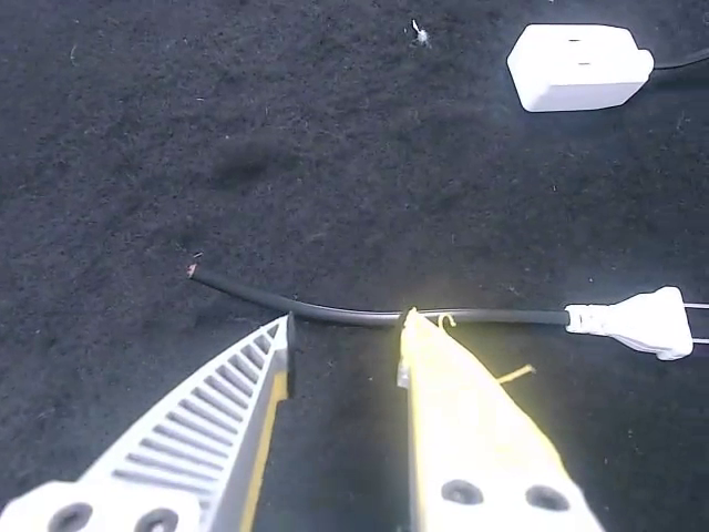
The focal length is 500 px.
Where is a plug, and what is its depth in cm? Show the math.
Location: (648, 321)
Opposite edges: (569, 323), (688, 323)
Apparent size = 688 - 569 = 119 px
Real size ~ 3.8 cm
Depth = focal length * real size / apparent size = 500 * 3.8 / 119 = 16.0 cm
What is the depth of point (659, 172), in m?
0.200
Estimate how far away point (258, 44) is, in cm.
20.2
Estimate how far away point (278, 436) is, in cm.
15.3
